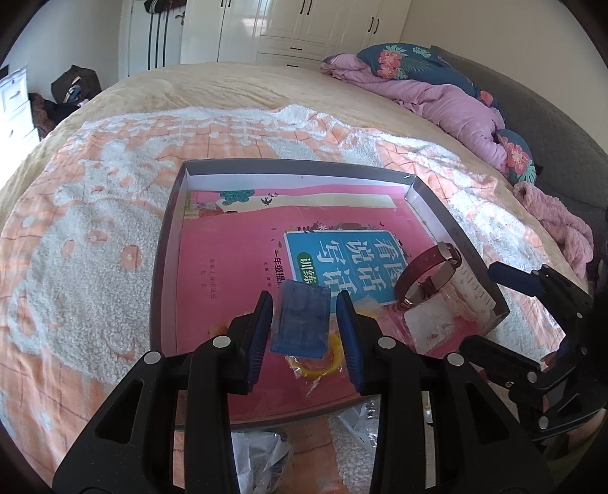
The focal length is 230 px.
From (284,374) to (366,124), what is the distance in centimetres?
57.7

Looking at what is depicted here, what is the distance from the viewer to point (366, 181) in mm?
286

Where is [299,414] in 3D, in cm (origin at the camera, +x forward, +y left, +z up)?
(9.9, 0.2, -9.0)

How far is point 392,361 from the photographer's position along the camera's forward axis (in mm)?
66

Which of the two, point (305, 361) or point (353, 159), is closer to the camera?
point (305, 361)

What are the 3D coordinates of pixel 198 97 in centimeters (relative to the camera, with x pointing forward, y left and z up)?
(48.2, 27.6, 38.0)

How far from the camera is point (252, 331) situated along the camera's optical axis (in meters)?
0.085

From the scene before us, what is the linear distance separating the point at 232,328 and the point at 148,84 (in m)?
0.992

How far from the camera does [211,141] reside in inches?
12.39

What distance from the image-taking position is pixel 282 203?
0.243 m

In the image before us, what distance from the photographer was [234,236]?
201mm

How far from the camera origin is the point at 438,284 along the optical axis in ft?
0.611

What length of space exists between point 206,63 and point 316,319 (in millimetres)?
1538

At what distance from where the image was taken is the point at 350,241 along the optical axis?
0.738 feet

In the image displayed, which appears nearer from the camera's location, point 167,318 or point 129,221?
point 167,318

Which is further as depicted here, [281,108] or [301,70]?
[301,70]

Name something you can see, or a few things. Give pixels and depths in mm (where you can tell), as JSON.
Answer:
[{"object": "box", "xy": [167, 243], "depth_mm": 152}, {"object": "small blue packet", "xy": [301, 323], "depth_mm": 123}, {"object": "clear bag", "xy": [315, 361]}]

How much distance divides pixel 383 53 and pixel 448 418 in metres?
1.414
